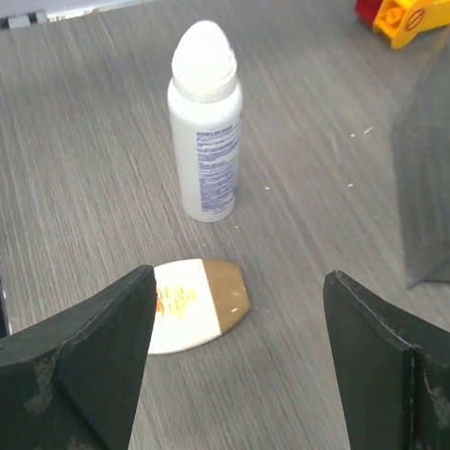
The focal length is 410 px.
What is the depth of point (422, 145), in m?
0.32
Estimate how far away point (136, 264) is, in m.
0.31
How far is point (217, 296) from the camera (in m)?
0.28
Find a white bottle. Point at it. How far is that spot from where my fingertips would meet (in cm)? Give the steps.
Where the fingertips would meet: pixel (238, 279), depth ≈ 14.9 cm
White bottle: pixel (205, 96), depth ≈ 21.0 cm
Forward = object depth - fingertip depth = 21.0 - 14.9 = 6.1 cm
Right of the fingertips ≈ -1.8 cm
Down from the fingertips ≈ -8.7 cm
Total distance = sqrt(forward^2 + right^2 + down^2) = sqrt(6.1^2 + (-1.8)^2 + (-8.7)^2) = 10.8 cm
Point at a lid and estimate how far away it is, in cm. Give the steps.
Pixel: (202, 61)
Opposite edges: (172, 61), (235, 61)
Apparent size = 235 - 172 = 63 px
True size ≈ 3.2 cm
Depth = focal length * true size / apparent size = 410 * 3.2 / 63 = 20.8 cm
